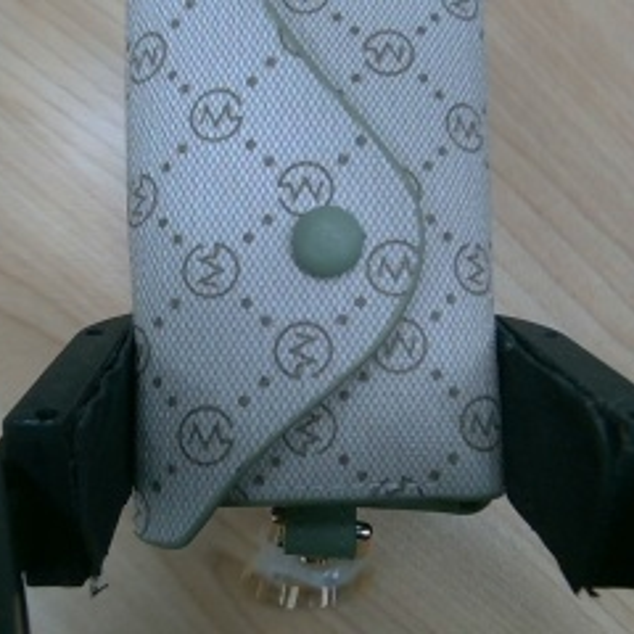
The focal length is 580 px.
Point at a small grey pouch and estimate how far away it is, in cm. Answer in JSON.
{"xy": [307, 265], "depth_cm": 8.4}
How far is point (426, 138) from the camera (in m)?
0.086
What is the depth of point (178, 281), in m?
0.085
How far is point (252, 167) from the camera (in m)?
0.085
